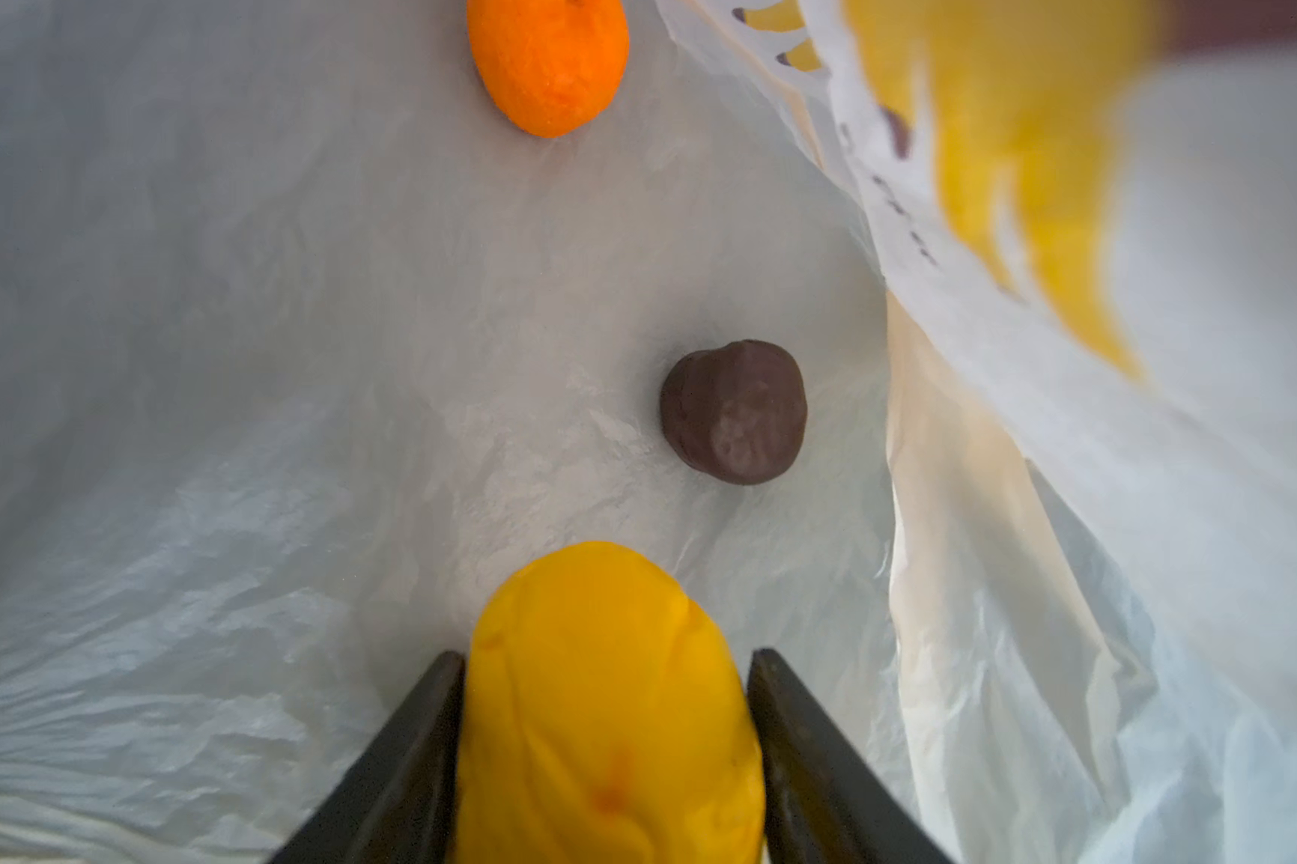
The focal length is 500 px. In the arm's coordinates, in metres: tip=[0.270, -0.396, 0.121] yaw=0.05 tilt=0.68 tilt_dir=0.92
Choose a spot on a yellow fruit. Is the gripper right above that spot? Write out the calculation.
Yellow fruit: at (606, 743)
Where the gripper would land: (601, 696)
Error right in the picture ≈ -0.011 m
Error up in the picture ≈ 0.006 m, after correcting for the viewing angle (in raw pixels, the point is below the landing spot)
Picture right, in the arm's axes = (cos(yaw), sin(yaw)) = (cos(0.05), sin(0.05)) = (0.999, 0.050)
Picture up, in the arm's axes = (-sin(yaw), cos(yaw)) = (-0.050, 0.999)
Move = error right × picture right + error up × picture up = -0.011 × (0.999, 0.050) + 0.006 × (-0.050, 0.999) = (-0.011, 0.005) m
Target = tip + move = (0.270, -0.396) + (-0.011, 0.005) = (0.259, -0.391) m
Length of the move = √((-0.011)² + 0.005²) = 0.012 m
Lined up (within 0.02 m)? 0.012 < 0.02, so yes
